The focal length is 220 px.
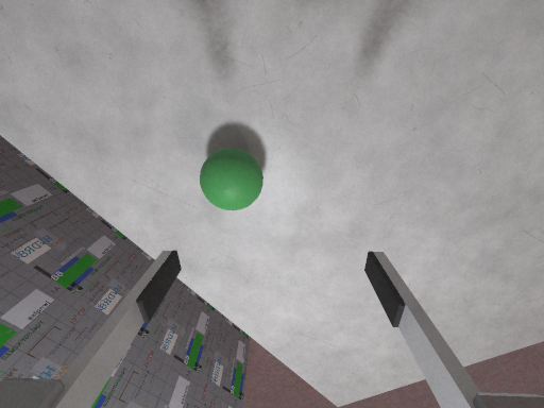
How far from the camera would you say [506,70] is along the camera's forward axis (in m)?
0.21

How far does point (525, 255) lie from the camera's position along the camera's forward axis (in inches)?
12.28

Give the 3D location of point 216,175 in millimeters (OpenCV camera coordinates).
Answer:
(-52, -26, 202)

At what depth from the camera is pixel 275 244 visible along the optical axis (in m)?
0.31

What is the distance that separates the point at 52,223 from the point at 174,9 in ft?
1.96

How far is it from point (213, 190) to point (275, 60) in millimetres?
143

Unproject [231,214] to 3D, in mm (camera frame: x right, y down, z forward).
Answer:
(-55, 13, 290)

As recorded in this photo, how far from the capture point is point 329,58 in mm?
213

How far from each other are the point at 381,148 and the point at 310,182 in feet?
0.29

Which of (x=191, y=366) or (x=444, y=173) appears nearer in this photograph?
(x=444, y=173)

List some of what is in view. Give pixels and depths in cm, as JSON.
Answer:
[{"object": "ball", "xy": [231, 179], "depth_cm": 20.1}]

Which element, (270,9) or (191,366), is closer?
(270,9)

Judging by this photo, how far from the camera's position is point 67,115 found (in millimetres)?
240

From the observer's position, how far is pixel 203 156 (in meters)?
0.26

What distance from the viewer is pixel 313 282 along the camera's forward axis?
0.34 meters

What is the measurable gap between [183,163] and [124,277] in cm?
51.3

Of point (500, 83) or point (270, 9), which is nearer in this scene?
point (270, 9)

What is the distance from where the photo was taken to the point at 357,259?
320mm
